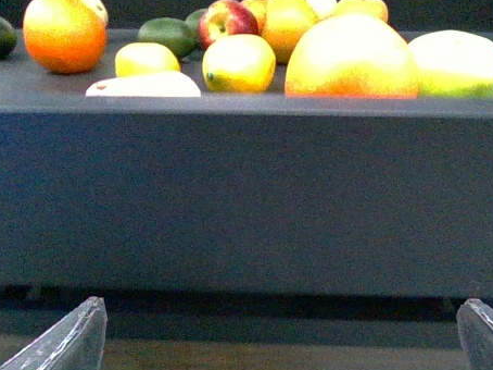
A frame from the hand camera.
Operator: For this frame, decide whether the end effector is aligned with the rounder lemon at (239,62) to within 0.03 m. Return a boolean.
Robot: True
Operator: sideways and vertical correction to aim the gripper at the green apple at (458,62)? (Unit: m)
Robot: 0.138 m right; 0.015 m up
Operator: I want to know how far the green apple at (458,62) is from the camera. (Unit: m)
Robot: Approx. 0.292 m
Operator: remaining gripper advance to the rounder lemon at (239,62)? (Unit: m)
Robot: Approx. 0.330 m
